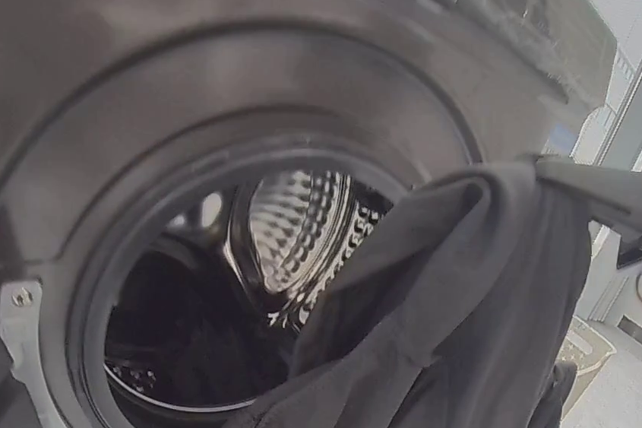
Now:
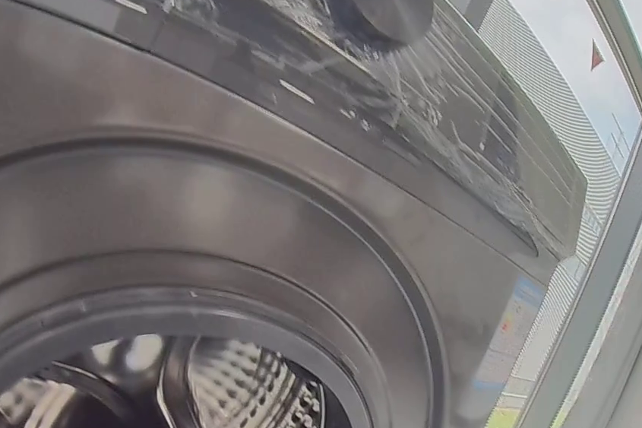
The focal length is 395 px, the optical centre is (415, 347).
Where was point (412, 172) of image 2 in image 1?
[469, 38]
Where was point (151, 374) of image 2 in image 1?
[216, 229]
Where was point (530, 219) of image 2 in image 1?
[565, 73]
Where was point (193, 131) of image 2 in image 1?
[306, 14]
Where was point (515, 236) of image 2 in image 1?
[551, 88]
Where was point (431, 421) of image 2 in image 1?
hidden
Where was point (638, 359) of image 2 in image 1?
out of view
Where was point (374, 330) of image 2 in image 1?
[436, 167]
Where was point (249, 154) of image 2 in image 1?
[348, 30]
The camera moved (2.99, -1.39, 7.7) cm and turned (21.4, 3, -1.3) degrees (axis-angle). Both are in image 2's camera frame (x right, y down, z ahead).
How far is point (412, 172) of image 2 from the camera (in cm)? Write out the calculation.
Match in image 1: (469, 38)
Lens distortion: too large to triangulate
Depth ≈ 22.3 cm
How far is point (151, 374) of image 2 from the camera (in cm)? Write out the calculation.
Match in image 1: (216, 229)
Lens distortion: too large to triangulate
Depth ≈ 43.0 cm
